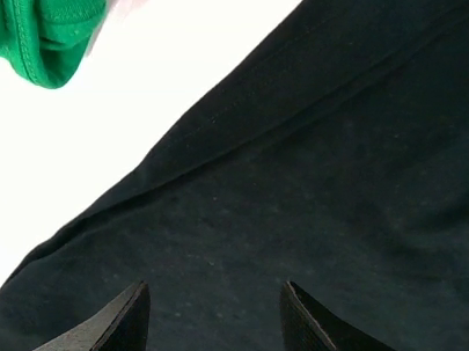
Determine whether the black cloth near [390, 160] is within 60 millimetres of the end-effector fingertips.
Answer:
no
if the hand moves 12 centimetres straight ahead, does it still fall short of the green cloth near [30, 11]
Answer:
no
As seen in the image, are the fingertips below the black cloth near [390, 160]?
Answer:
yes
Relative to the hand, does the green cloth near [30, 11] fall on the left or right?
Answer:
left
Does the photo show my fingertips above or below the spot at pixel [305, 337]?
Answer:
above
